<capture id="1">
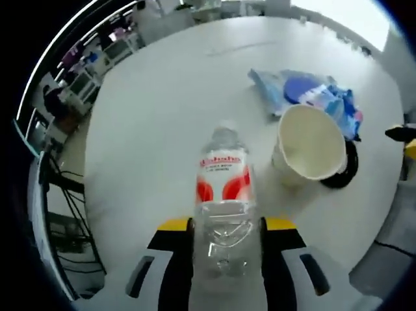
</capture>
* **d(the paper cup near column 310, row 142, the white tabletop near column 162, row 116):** 24.1 cm
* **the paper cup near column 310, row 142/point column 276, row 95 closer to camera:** The paper cup near column 310, row 142
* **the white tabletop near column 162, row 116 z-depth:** 23.2 cm
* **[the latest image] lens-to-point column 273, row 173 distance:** 17.0 cm
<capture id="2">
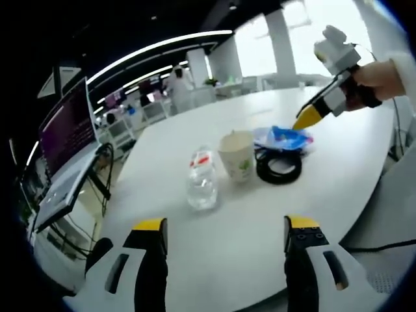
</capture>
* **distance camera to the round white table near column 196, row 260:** 15.8 cm
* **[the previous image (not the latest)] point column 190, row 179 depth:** 18.1 cm
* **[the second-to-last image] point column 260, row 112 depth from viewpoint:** 20.8 cm
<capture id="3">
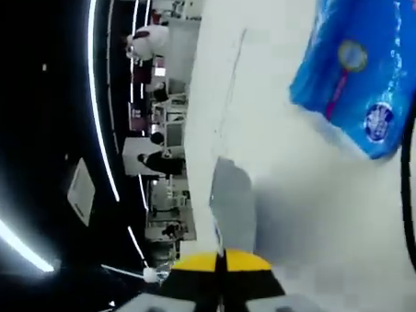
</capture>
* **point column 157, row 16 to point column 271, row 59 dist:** 576.8 cm
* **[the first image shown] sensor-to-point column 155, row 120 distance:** 23.1 cm
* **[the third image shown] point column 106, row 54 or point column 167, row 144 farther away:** Point column 106, row 54
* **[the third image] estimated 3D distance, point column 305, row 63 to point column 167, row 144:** 297.7 cm
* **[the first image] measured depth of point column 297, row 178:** 10.3 cm
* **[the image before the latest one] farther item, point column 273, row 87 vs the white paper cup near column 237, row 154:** Point column 273, row 87
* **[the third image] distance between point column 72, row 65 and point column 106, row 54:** 170.7 cm
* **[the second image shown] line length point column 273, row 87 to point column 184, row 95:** 225.2 cm
